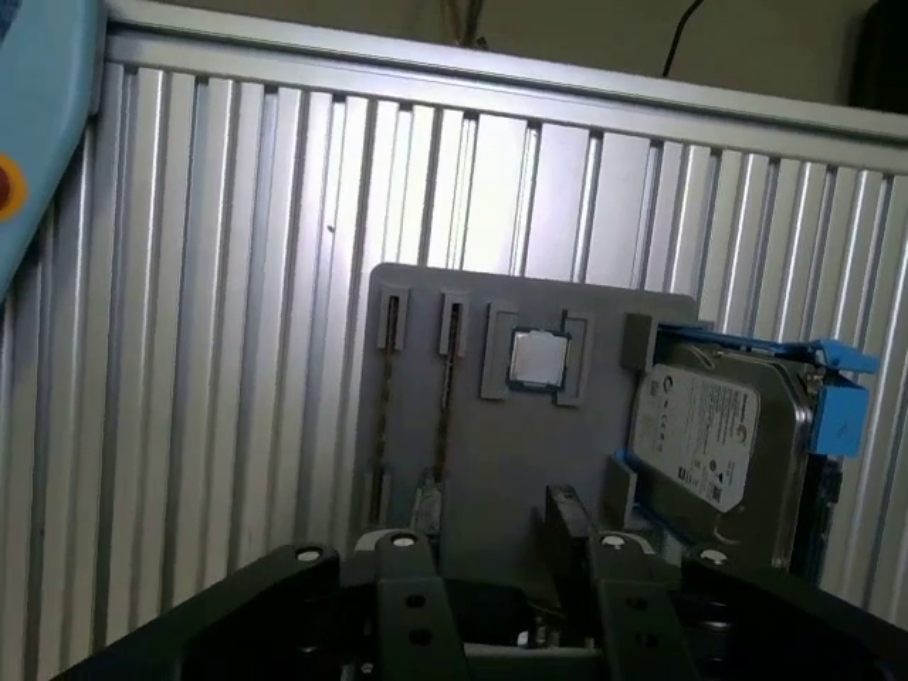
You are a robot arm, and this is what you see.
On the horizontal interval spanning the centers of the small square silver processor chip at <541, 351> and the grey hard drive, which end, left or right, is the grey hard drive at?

right

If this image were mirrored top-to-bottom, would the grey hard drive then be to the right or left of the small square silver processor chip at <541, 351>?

right

